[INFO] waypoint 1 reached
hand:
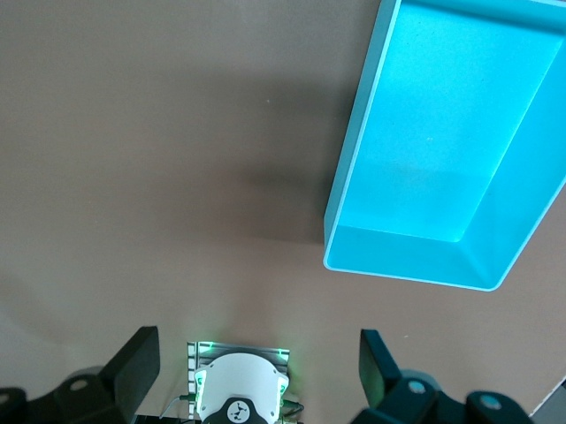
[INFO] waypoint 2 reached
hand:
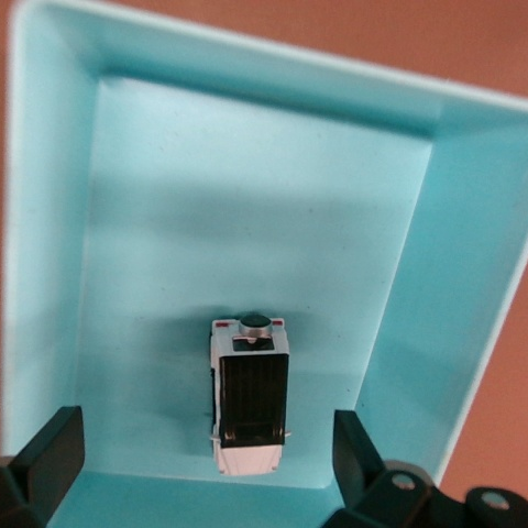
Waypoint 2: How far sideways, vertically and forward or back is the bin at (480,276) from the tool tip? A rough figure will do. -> right: 6 inches; up: 2 inches; forward: 3 inches
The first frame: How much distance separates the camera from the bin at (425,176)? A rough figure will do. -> approx. 19 inches
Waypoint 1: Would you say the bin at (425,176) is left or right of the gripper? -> right
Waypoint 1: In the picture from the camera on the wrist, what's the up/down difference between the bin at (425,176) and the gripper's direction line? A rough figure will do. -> up: 3 inches
